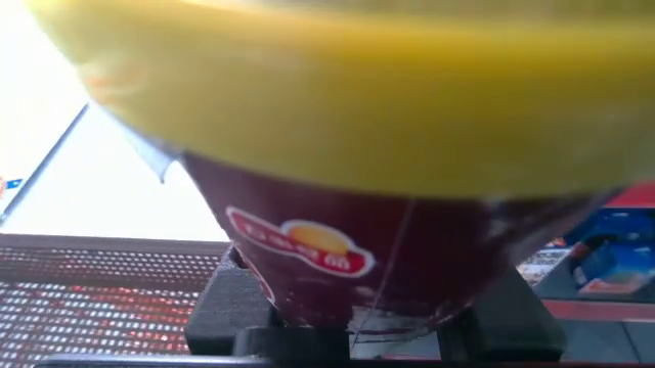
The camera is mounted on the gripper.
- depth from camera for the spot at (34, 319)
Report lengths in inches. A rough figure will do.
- 18 inches.
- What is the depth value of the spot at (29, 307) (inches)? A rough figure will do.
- 18 inches.
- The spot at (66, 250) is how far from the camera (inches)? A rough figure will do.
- 17 inches.
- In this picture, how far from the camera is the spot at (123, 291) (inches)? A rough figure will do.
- 19 inches.
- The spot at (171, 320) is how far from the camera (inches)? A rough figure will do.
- 18 inches.
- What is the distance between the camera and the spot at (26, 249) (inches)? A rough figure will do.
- 18 inches.
